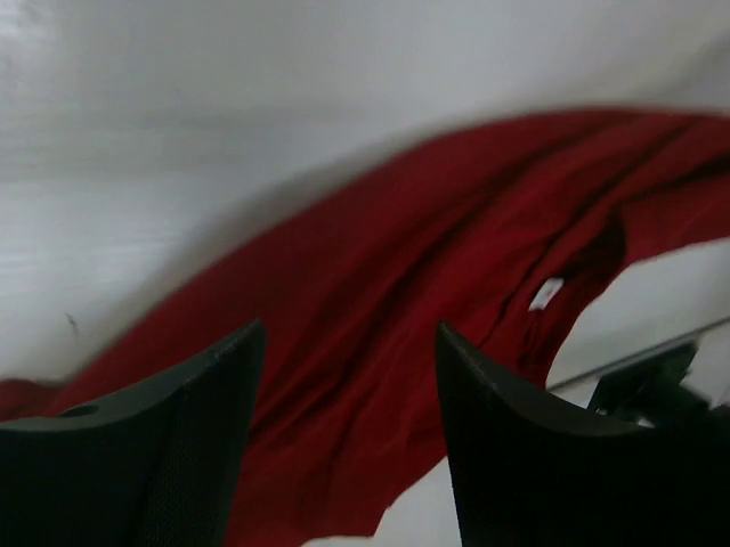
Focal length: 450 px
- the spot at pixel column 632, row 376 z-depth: 49 cm
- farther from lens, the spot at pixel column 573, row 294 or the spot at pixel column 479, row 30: the spot at pixel column 573, row 294
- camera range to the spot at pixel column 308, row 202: 23 cm
